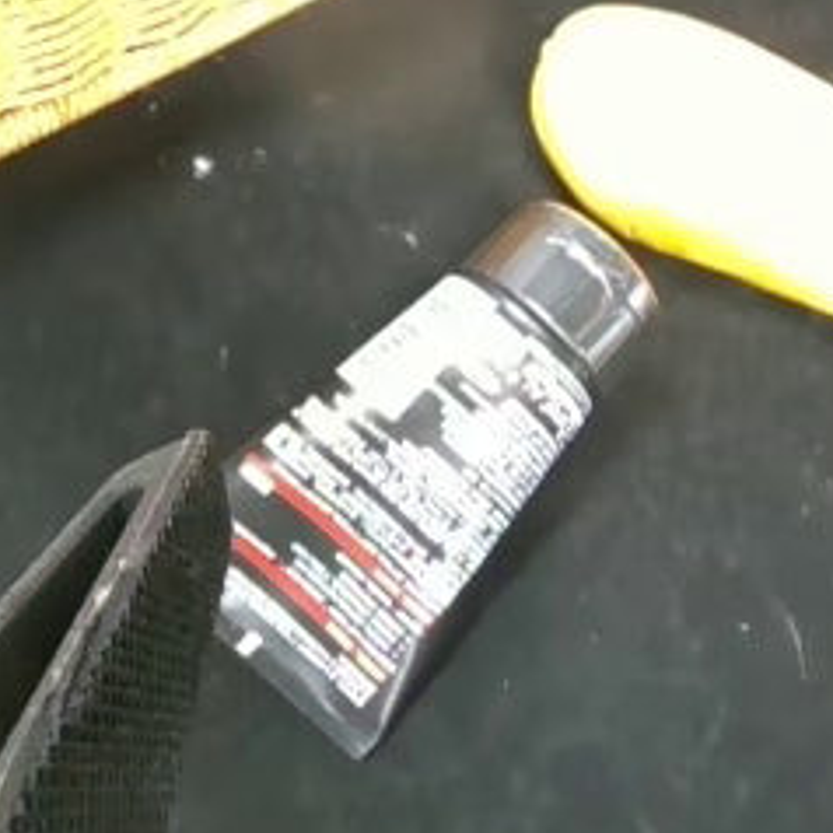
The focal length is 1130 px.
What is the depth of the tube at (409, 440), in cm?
26.7
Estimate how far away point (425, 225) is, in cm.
30.9
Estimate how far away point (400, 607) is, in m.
0.259
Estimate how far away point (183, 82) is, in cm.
30.4
